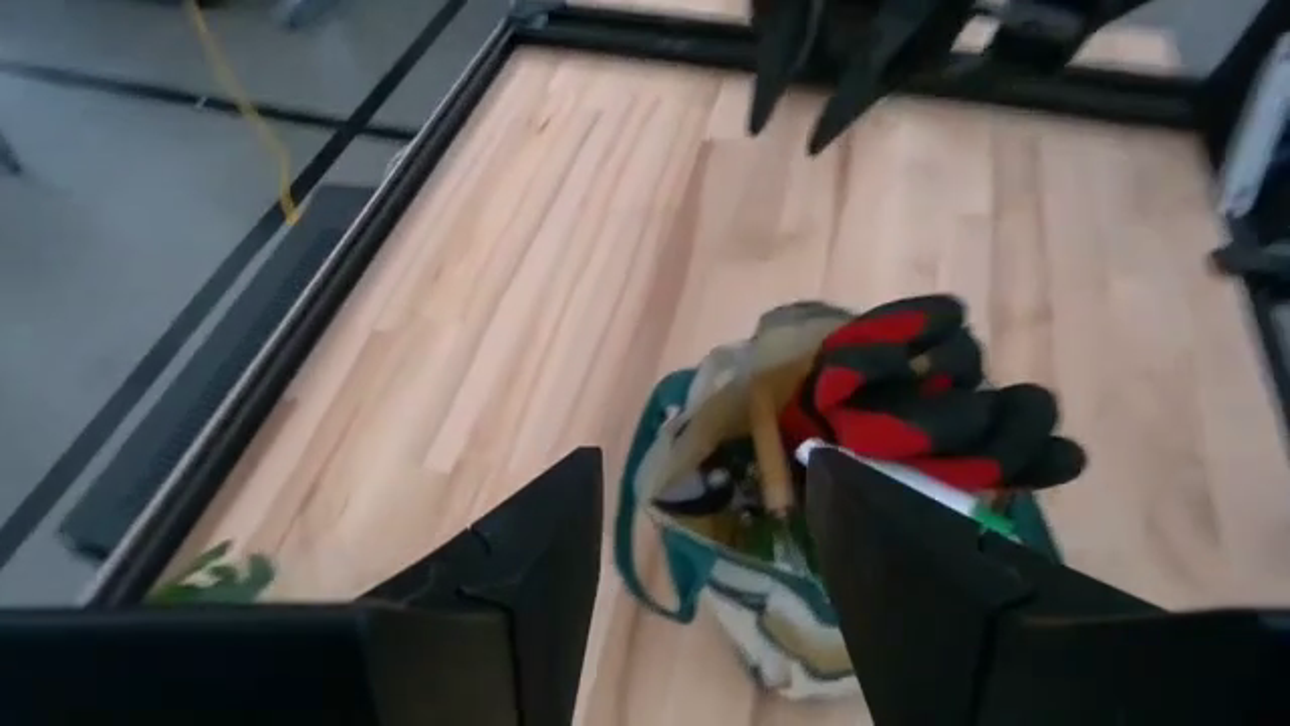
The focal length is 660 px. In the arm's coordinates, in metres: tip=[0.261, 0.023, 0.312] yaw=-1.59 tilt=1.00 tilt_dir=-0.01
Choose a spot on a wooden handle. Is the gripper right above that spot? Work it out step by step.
Wooden handle: at (768, 448)
Where the gripper would land: below the image
Error right in the image ≈ 0.051 m
Error up in the image ≈ 0.133 m
Image right, in the arm's axes = (cos(yaw), sin(yaw)) = (cos(-1.59), sin(-1.59)) = (-0.019, -1.000)
Image up, in the arm's axes = (-sin(yaw), cos(yaw)) = (1.000, -0.019)
Move = error right × image right + error up × image up = 0.051 × (-0.019, -1.000) + 0.133 × (1.000, -0.019) = (0.132, -0.054) m
Goal = tip + move = (0.261, 0.023) + (0.132, -0.054) = (0.393, -0.031) m
Distance to move = √(0.132² + (-0.054)²) = 0.143 m
Lined up (within 0.02 m)? 0.143 ≥ 0.02, so no
